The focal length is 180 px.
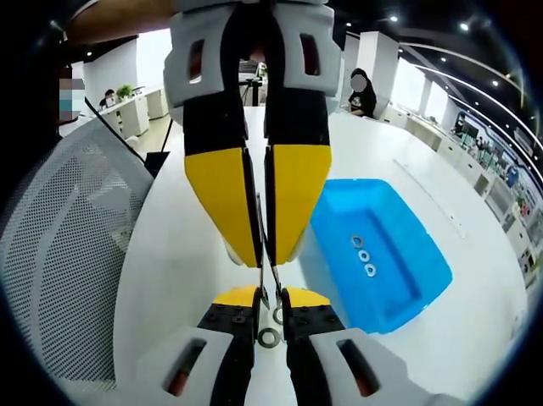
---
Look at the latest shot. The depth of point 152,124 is 277.1 cm.
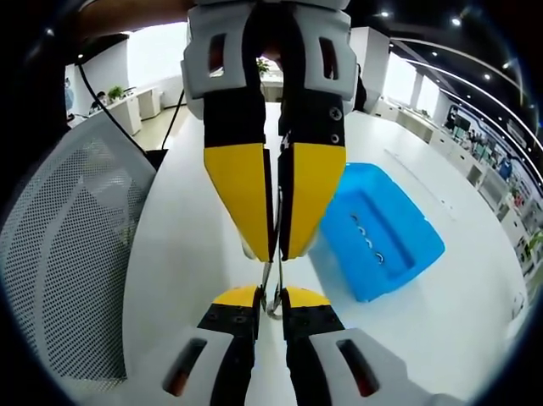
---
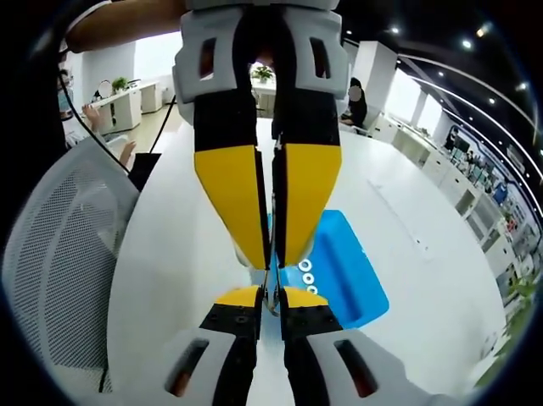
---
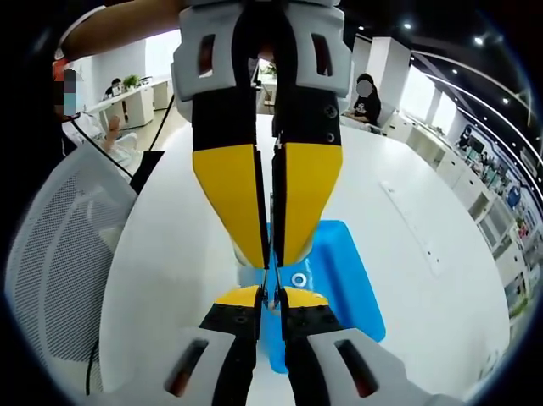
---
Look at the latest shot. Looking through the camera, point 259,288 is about 10.2 cm away.
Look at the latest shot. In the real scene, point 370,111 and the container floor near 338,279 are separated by 218.7 cm, point to point.
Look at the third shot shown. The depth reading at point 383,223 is 34.3 cm.
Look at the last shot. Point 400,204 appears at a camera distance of 36.8 cm.
